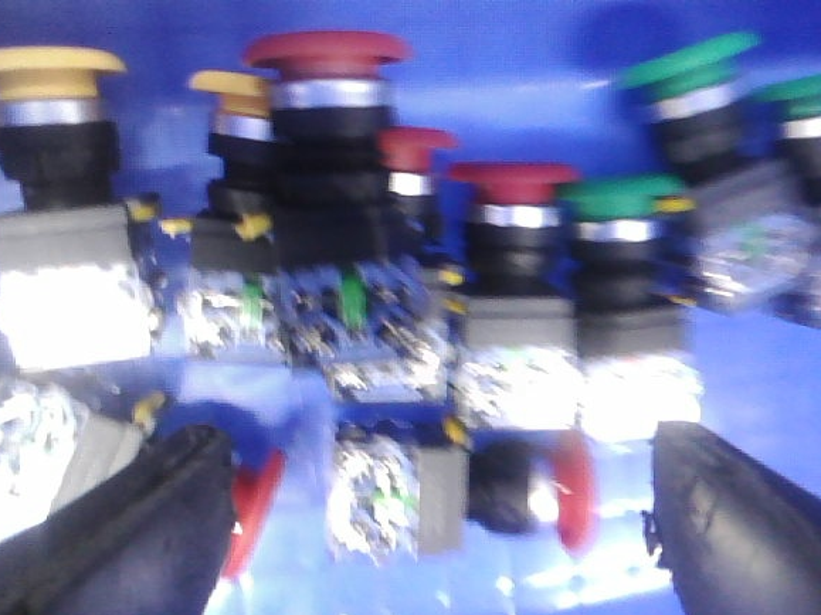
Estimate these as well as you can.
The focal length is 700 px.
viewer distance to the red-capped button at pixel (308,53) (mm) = 153
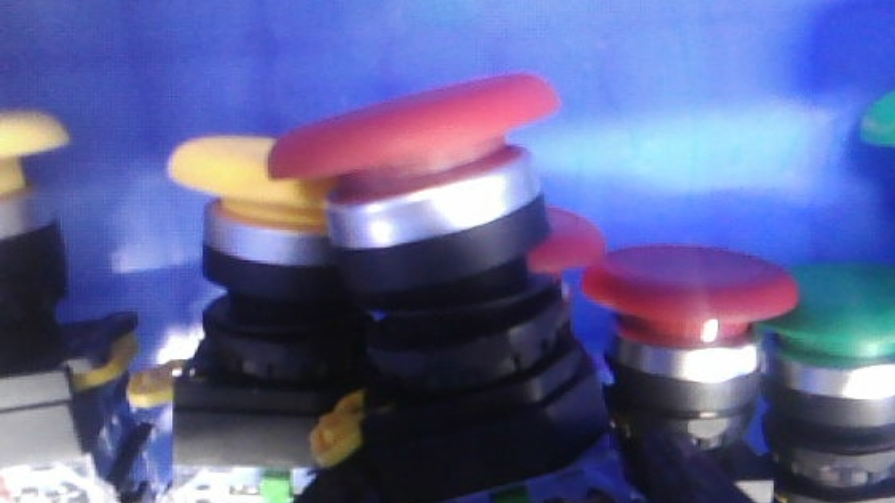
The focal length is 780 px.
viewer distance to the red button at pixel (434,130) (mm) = 95
